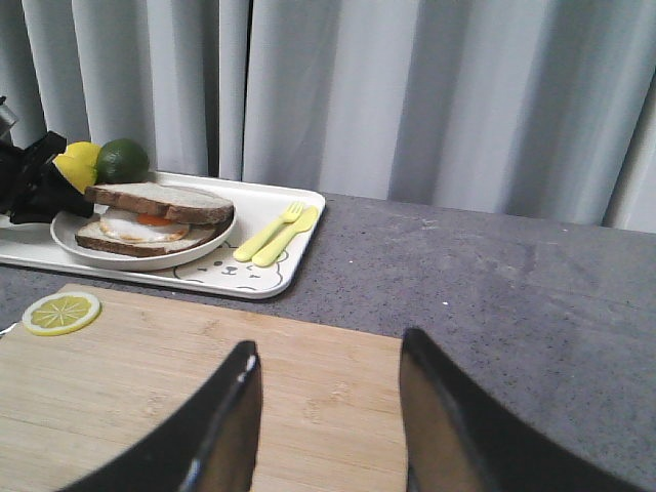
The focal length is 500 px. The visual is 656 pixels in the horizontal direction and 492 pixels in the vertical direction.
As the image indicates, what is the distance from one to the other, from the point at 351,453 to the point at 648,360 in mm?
299

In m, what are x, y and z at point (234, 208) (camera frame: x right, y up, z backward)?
(-0.107, 0.030, -0.593)

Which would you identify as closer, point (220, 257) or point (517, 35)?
point (220, 257)

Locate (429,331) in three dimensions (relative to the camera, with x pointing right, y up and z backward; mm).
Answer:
(98, -91, -470)

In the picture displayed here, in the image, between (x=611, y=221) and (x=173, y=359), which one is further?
(x=611, y=221)

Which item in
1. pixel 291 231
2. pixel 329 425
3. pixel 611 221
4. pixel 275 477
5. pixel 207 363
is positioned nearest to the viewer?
pixel 275 477

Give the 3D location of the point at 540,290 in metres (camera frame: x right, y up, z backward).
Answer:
(0.232, -0.061, -0.546)

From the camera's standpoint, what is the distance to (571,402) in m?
0.400

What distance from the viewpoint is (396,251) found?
60.7 centimetres

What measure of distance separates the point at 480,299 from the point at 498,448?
0.478 meters

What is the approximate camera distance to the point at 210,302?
492 mm

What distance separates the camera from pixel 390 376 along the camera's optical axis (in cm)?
39.1

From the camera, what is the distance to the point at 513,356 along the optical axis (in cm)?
44.6

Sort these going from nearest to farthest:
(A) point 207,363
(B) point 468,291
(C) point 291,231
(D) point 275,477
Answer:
(D) point 275,477 → (A) point 207,363 → (B) point 468,291 → (C) point 291,231

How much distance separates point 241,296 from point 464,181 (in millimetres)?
409

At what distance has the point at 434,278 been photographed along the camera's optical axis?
21.90 inches

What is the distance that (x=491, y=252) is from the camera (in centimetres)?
61.6

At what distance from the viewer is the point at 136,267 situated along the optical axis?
511 mm

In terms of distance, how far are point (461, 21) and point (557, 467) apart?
692mm

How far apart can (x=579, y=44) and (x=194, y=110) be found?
53.3 centimetres

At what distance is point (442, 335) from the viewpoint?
1.530 ft

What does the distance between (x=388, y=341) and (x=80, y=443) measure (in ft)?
0.780

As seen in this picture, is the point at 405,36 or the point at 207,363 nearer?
the point at 207,363
